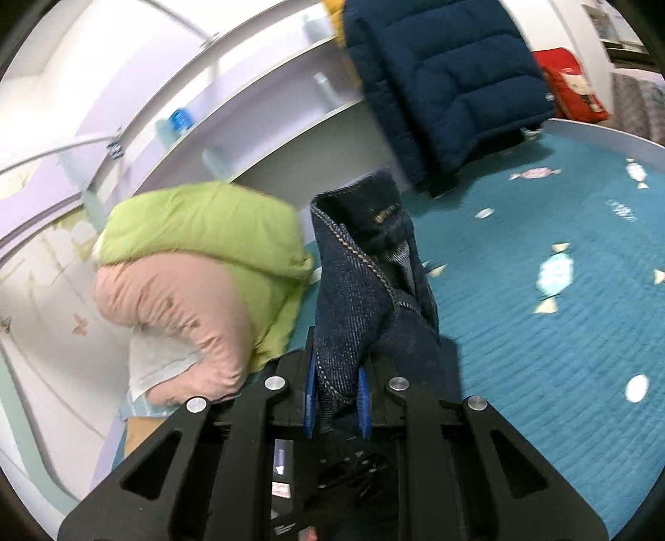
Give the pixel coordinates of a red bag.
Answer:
(570,83)

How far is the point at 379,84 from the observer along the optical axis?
1.515 feet

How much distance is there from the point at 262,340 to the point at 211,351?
0.427ft

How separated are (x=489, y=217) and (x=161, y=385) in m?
0.99

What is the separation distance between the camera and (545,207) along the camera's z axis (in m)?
0.38

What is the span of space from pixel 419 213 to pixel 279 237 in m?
0.41

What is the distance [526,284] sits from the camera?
12.23 inches

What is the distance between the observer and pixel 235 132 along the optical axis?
76.9 cm

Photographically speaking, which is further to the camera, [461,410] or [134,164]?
[134,164]

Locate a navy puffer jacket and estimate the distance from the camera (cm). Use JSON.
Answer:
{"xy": [441, 83], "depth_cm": 43.0}

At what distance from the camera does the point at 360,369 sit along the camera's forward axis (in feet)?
0.30

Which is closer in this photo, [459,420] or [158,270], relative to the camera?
[459,420]

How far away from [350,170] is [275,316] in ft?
1.84

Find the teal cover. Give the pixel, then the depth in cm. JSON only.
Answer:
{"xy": [540, 333], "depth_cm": 24.4}

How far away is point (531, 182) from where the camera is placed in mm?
465

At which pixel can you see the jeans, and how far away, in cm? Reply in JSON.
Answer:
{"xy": [358, 291], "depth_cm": 9.0}

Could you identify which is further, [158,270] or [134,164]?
[134,164]

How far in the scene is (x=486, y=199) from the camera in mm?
543

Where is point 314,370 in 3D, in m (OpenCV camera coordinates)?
(-0.006, 0.038, 0.091)

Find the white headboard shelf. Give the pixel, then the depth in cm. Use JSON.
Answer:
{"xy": [249, 125], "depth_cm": 75.8}

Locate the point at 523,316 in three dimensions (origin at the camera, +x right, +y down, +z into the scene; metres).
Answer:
(0.274, 0.063, 0.280)

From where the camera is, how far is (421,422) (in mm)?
60
